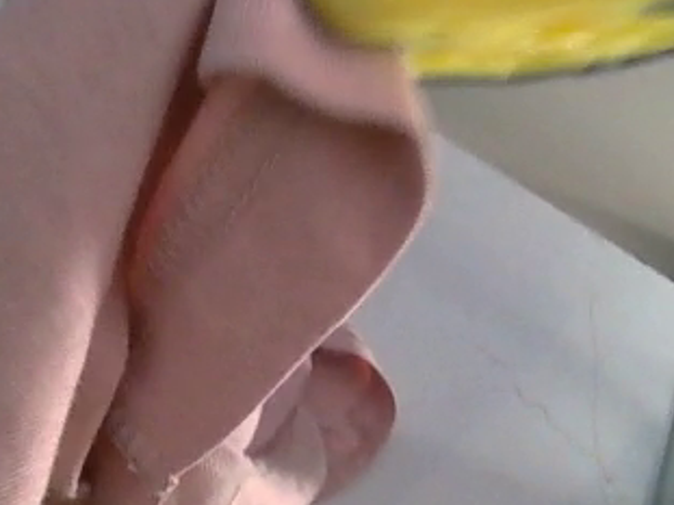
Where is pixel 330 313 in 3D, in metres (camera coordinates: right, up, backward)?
(-0.001, -0.007, -0.103)

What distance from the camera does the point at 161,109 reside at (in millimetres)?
94

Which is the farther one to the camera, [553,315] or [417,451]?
[553,315]

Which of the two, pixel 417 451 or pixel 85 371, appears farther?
pixel 417 451

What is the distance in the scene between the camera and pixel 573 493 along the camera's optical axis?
1.529 ft

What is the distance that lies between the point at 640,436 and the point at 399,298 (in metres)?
0.166

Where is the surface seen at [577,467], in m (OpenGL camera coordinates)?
(0.135, -0.121, -0.480)

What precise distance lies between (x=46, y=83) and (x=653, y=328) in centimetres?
56.5

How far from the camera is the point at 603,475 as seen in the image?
483 millimetres

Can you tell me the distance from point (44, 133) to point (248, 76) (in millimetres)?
23

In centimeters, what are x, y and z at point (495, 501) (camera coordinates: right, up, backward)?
(8.2, -13.0, -44.1)

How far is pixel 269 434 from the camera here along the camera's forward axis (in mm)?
376

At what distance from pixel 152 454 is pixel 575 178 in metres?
0.637

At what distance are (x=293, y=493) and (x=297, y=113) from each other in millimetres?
301

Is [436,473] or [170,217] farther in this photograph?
[436,473]

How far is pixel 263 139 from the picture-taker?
95mm

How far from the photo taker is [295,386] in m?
0.414

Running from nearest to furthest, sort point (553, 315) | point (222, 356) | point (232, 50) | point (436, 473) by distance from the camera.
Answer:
point (232, 50), point (222, 356), point (436, 473), point (553, 315)

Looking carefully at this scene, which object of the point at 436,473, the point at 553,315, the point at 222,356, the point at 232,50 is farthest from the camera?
the point at 553,315

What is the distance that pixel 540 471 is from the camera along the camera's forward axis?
46.7cm

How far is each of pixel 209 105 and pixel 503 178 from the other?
1.880ft

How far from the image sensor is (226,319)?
0.346 ft

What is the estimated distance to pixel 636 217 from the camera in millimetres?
704
